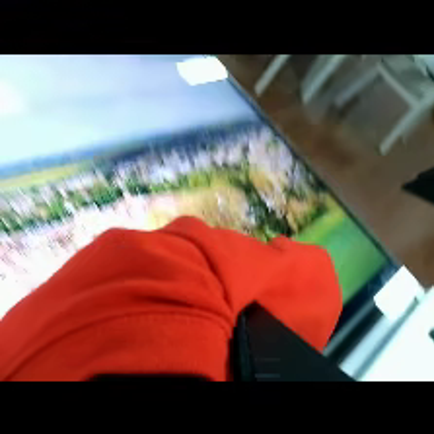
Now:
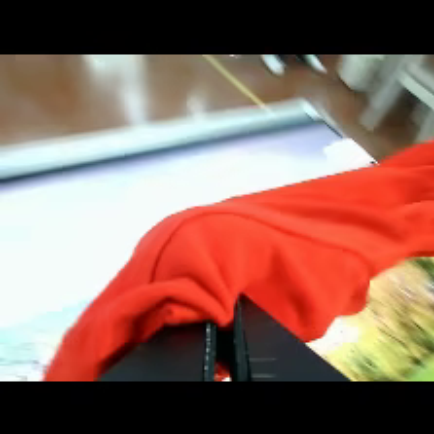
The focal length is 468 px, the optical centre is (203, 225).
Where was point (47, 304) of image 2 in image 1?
out of view
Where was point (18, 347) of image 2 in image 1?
out of view
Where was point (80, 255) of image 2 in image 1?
out of view
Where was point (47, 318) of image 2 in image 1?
out of view
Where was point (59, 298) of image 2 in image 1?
out of view
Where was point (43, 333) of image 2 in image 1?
out of view
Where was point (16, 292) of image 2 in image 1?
out of view
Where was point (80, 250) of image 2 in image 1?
out of view
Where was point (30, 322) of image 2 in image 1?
out of view
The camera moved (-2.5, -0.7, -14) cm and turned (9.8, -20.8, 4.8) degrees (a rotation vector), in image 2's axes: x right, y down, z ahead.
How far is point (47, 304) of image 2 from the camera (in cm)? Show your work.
Match in image 1: out of view, so can't triangulate
Depth by eye ≈ 77.8 cm
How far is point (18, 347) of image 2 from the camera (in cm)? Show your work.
Match in image 1: out of view, so can't triangulate
Depth by eye ≈ 70.8 cm
